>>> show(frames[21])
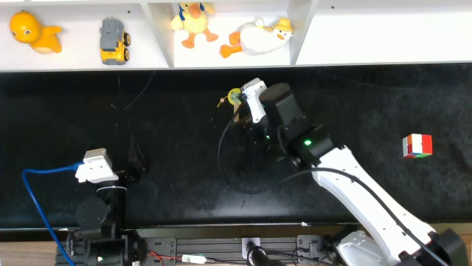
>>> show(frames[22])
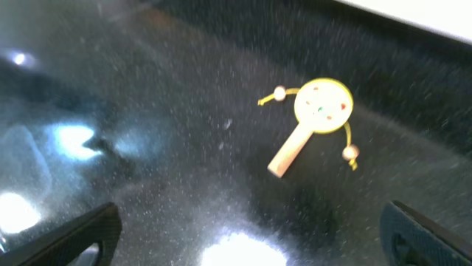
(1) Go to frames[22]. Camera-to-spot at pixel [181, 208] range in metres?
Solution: 0.240
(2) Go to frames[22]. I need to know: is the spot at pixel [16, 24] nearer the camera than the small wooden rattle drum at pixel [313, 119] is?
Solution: No.
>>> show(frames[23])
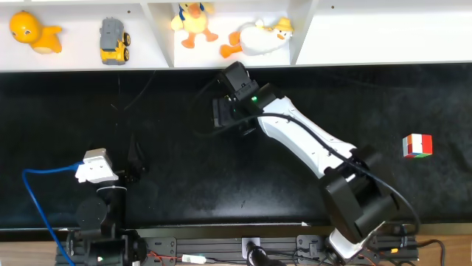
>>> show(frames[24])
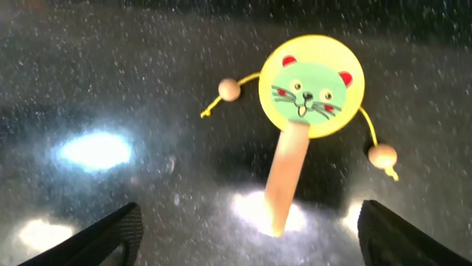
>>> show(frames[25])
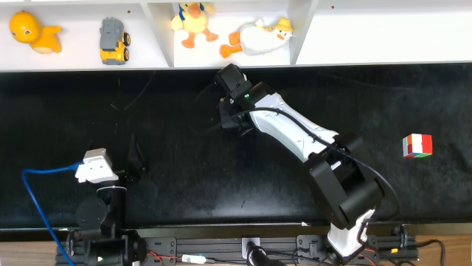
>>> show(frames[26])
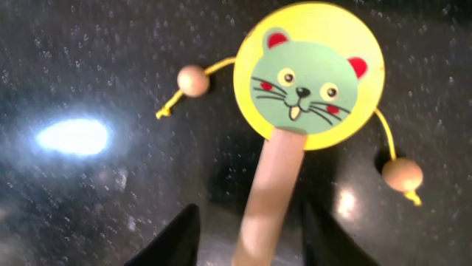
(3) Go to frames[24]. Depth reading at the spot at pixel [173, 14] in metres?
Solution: 0.139
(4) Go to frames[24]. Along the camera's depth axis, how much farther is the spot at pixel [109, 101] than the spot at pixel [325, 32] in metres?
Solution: 0.034
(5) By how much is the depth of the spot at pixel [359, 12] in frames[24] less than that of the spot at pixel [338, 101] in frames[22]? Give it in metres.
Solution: 0.102
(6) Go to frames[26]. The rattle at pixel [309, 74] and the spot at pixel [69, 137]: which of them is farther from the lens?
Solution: spot at pixel [69, 137]
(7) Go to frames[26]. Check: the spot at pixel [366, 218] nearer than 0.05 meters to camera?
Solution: No.
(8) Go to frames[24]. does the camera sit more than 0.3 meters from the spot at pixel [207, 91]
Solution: No.
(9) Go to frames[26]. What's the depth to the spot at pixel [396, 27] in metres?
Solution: 0.083
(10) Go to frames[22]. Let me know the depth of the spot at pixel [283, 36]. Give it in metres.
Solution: 0.261
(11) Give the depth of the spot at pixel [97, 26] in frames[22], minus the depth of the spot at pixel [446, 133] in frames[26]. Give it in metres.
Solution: 0.256
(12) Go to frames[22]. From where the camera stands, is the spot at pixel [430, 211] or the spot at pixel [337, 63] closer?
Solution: spot at pixel [430, 211]
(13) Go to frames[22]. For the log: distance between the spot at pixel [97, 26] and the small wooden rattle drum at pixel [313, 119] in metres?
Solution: 0.326
